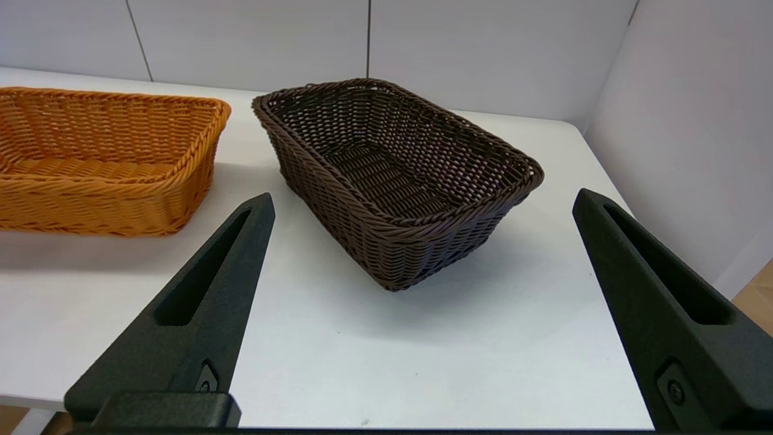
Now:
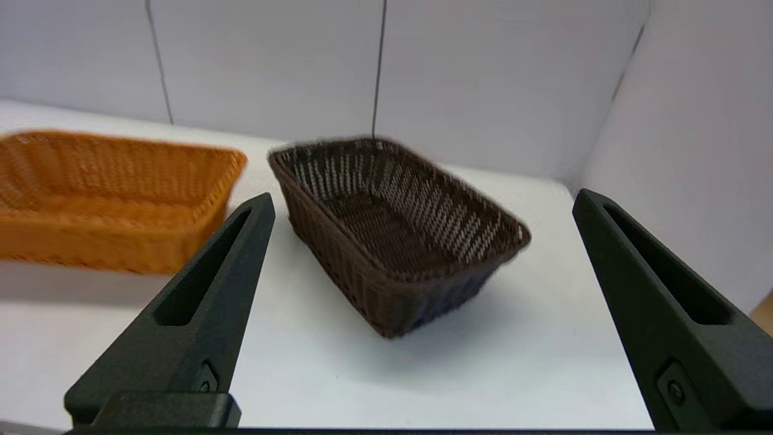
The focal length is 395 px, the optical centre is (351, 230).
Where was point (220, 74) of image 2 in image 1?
[198, 21]
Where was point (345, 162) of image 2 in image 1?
[338, 109]
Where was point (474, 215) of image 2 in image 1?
[480, 156]
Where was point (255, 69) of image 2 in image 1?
[236, 13]
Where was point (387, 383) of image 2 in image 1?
[393, 337]
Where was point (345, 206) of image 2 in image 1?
[340, 155]
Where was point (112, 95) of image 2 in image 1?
[84, 50]
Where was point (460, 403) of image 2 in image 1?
[471, 354]
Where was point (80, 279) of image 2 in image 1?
[61, 246]
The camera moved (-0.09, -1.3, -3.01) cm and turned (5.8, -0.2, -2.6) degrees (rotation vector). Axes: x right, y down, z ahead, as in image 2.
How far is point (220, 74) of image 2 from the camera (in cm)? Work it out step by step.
Same point in image 1: (198, 21)
Lens distortion: too large to triangulate
Depth by eye ≈ 69.2 cm
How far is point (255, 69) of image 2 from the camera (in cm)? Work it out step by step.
Same point in image 1: (236, 13)
Lens distortion: too large to triangulate
Depth by eye ≈ 68.1 cm
